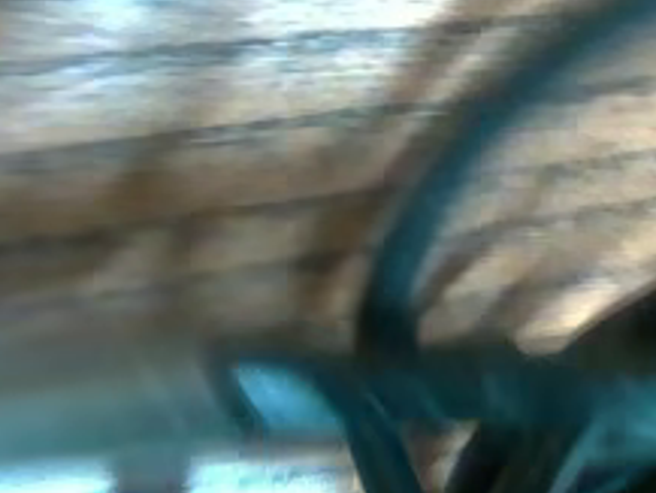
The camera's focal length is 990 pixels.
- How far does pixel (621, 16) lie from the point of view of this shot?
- About 3.7 inches.
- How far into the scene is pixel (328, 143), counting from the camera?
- About 3.5 inches.
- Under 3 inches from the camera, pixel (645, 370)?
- Nope.
